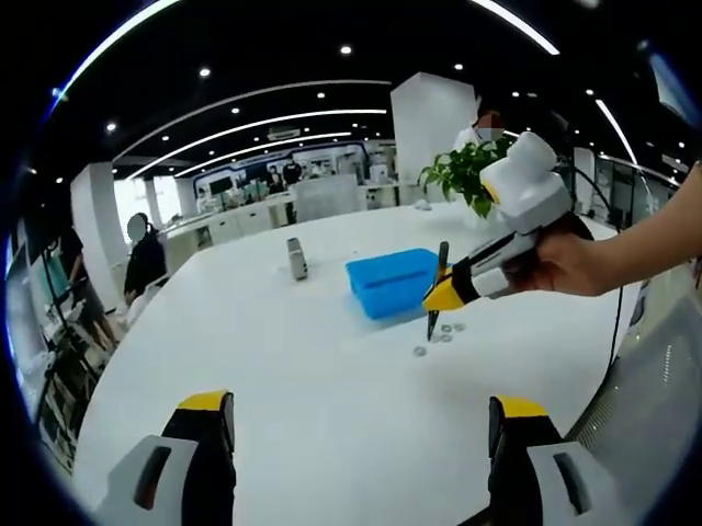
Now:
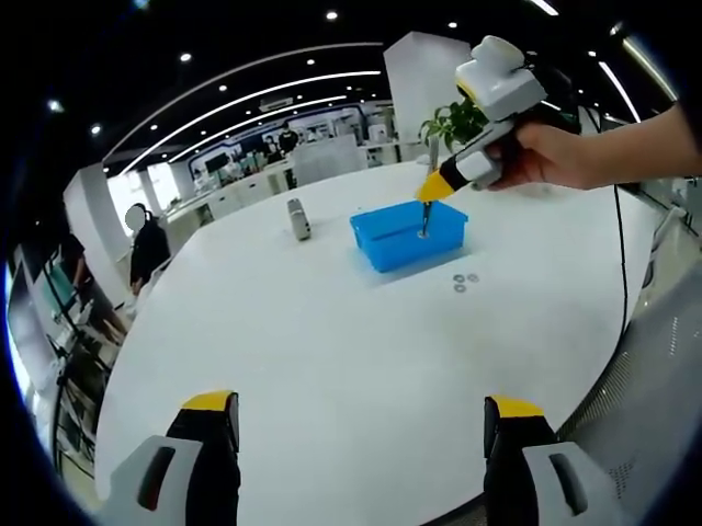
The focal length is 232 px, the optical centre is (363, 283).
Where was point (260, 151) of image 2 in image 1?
[263, 180]
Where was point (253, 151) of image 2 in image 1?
[257, 179]
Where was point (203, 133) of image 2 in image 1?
[211, 153]
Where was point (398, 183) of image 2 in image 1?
[395, 228]
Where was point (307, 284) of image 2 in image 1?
[302, 324]
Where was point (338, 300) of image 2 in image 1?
[331, 343]
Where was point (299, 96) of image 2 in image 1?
[307, 129]
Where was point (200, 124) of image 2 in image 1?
[209, 143]
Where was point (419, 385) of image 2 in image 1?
[403, 427]
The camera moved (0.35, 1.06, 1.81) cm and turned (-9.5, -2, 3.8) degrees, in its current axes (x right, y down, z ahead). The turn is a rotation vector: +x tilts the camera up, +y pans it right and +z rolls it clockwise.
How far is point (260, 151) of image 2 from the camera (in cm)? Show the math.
In image 1: (263, 180)
Lens distortion: too large to triangulate
Depth ≈ 408.7 cm
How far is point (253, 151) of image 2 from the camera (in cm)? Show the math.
In image 1: (257, 179)
Lens distortion: too large to triangulate
Depth ≈ 403.8 cm
